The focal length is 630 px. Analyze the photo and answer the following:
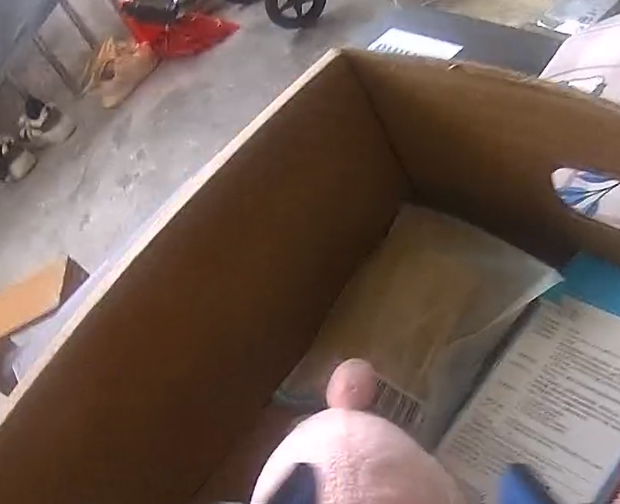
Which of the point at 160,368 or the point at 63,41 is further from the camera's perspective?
the point at 63,41

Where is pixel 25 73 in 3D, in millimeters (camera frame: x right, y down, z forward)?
(-1076, -686, 2194)

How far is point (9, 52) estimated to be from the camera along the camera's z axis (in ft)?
6.80

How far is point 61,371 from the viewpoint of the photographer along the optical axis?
0.779 feet

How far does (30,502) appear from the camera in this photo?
23.1 centimetres

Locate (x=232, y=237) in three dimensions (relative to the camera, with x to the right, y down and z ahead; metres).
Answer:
(-0.034, -0.006, 0.282)

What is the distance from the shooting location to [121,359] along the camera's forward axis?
0.840 ft

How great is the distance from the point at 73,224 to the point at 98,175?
0.19 m

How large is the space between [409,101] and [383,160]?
0.04m

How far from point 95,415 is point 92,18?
7.497 ft

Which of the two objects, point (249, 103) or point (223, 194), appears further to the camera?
point (249, 103)

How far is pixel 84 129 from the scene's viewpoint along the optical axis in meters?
2.13

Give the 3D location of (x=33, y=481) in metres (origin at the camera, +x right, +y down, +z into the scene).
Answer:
(-0.114, 0.088, 0.232)

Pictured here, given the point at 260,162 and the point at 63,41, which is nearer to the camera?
the point at 260,162

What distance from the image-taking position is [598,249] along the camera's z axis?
264 mm

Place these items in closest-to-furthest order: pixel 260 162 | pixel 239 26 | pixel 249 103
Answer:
pixel 260 162 < pixel 249 103 < pixel 239 26

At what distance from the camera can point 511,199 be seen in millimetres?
285

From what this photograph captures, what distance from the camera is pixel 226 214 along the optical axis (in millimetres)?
277

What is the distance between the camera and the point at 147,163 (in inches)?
66.62

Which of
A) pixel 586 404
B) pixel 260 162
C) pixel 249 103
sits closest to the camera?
pixel 586 404

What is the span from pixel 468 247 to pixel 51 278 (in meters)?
1.20

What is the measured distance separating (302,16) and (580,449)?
170.0 centimetres

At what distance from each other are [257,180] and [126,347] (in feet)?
0.30
